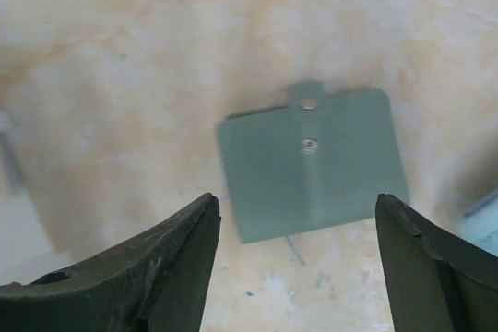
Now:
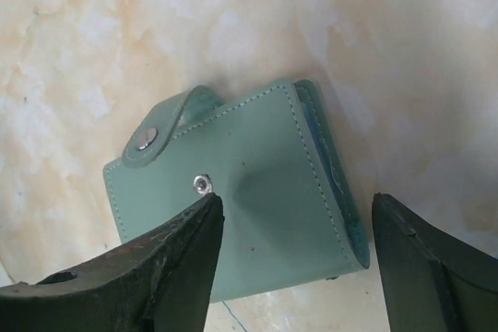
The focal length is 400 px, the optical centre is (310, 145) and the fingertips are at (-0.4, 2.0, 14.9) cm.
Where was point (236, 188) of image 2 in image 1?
[334, 152]
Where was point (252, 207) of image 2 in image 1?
[344, 165]
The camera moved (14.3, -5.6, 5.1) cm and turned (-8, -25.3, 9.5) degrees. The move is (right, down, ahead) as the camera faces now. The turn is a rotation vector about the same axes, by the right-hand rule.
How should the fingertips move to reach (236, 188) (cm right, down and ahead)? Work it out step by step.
Match in image 1: (334, 152)
Lens distortion: small
With the camera's turn undone = (334, 152) rotated by (8, 25.3, -9.5) degrees = (526, 71)
Disparity in x = 526 - 236 = 290 px
Pixels from centre = 526 - 310 = 216 px
Depth = (focal length × move right - pixels from centre × move ahead) / disparity = (400 × 14.3 - 216 × 5.1) / 290 = (5720 - 1101.6) / 290 = 4618.4 / 290 = 15.9 cm
Right of the camera = (x - centre x) × depth / focal length = (236 - 310) × 15.9 / 400 = -2.9 cm
Down from the camera = (y - centre y) × depth / focal length = (188 - 145) × 15.9 / 400 = 1.7 cm
Offset = (right, down, depth) - fingertips = (-2.9, 1.7, 15.9) - (-0.4, 2.0, 14.9) = (-2.5, -0.3, 1.0) cm
Between the fingers? maybe
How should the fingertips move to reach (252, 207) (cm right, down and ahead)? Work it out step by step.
Match in image 1: (344, 165)
Lens distortion: small
With the camera's turn undone = (344, 165) rotated by (8, 25.3, -9.5) degrees = (541, 84)
Disparity in x = 541 - 252 = 289 px
Pixels from centre = 541 - 310 = 231 px
Depth = (focal length × move right - pixels from centre × move ahead) / disparity = (400 × 14.3 - 231 × 5.1) / 289 = (5720 - 1178.1) / 289 = 4541.9 / 289 = 15.7 cm
Right of the camera = (x - centre x) × depth / focal length = (252 - 310) × 15.7 / 400 = -2.3 cm
Down from the camera = (y - centre y) × depth / focal length = (207 - 145) × 15.7 / 400 = 2.4 cm
Offset = (right, down, depth) - fingertips = (-2.3, 2.4, 15.7) - (-0.4, 2.0, 14.9) = (-1.9, 0.4, 0.8) cm
Between the fingers? yes
